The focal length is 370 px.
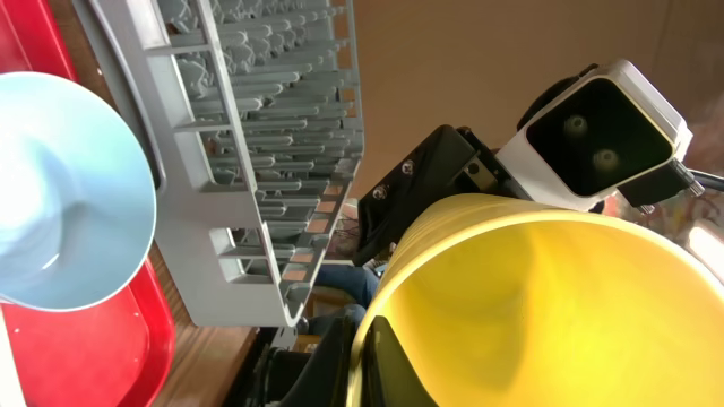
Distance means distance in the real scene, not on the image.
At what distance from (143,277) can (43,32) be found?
173 millimetres

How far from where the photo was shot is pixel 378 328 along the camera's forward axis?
82mm

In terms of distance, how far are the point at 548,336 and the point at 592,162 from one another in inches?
3.01

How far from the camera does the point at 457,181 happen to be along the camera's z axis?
17.9 centimetres

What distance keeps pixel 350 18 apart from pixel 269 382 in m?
0.60

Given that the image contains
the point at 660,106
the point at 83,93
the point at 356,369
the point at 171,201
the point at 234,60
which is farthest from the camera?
the point at 234,60

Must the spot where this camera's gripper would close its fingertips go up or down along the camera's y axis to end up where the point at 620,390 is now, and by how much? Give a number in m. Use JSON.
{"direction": "down", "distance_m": 0.022}

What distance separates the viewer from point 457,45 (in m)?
0.69

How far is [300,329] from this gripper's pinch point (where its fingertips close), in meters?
0.53

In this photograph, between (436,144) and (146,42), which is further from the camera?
(146,42)

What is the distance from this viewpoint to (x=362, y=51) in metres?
0.71

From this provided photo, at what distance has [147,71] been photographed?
0.776 ft

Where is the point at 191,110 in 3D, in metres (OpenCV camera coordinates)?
(-0.122, -0.067, 0.260)

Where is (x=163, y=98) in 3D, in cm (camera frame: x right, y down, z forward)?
(-13.5, -7.2, 24.7)

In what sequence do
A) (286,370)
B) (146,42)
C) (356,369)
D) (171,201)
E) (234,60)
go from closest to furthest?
(356,369) < (146,42) < (171,201) < (234,60) < (286,370)

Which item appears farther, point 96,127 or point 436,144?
point 96,127

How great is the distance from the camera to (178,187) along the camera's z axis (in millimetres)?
283

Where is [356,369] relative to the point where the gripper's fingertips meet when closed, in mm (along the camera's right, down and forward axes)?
(0, 2, -17)

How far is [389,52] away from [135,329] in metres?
0.62

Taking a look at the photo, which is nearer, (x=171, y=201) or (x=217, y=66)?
(x=217, y=66)

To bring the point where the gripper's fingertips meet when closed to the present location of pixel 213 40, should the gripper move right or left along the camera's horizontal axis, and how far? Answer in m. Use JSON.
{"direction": "left", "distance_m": 0.091}

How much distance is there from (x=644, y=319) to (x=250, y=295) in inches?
12.01

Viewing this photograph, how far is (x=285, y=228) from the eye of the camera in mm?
448

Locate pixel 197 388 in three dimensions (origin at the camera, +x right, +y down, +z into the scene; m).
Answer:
(-0.170, 0.189, 0.374)

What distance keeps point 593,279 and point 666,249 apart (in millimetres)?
41

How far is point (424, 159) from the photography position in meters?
0.17

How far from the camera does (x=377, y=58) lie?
2.352 ft
